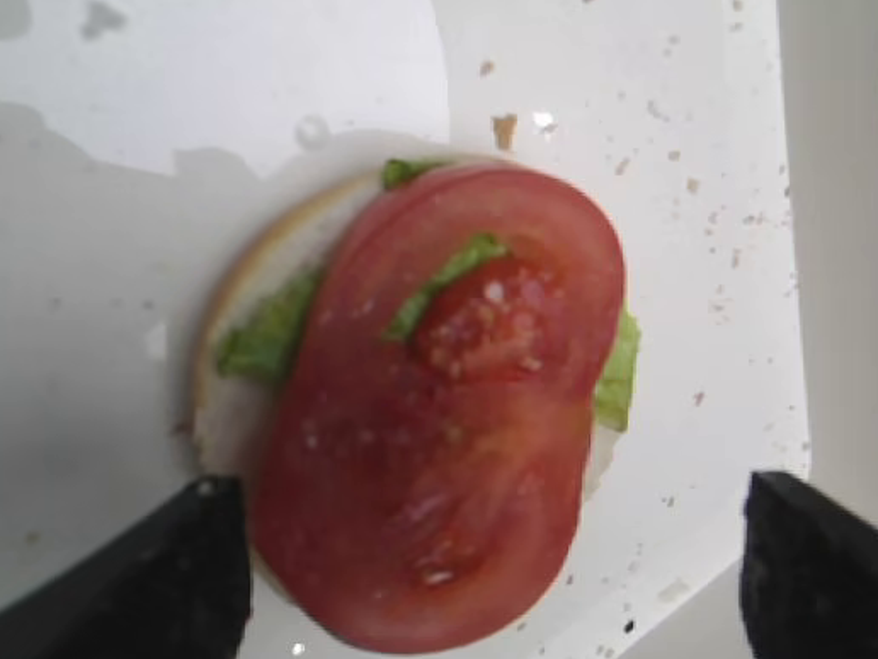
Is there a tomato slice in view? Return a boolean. True
